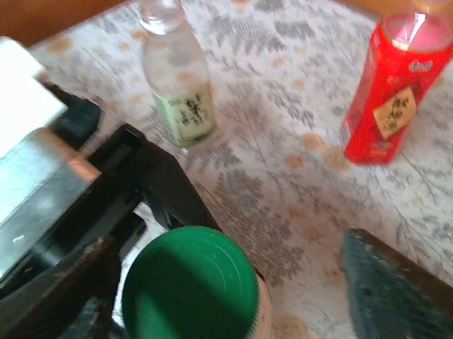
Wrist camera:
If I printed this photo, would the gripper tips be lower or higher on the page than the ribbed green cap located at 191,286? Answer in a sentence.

The gripper tips are higher in the photo.

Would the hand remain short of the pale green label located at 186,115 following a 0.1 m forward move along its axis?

yes

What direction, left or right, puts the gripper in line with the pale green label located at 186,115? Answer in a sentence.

With the gripper as reference, the pale green label located at 186,115 sits to the left.

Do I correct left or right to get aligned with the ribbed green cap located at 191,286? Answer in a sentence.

In the photo, the ribbed green cap located at 191,286 is found to the left of the gripper.

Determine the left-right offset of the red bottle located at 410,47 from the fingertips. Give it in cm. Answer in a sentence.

To be in line with the red bottle located at 410,47, the fingertips should slide 14.9 cm right.

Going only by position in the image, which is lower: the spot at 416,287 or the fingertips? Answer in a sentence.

The spot at 416,287 is lower in the image.

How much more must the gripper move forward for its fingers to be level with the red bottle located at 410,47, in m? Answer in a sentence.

The along-axis distance from the fingertips to the red bottle located at 410,47 works out to 0.207 m.

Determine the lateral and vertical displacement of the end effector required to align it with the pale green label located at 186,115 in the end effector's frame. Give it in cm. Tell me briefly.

Shift 4.3 cm left and 7.5 cm down.

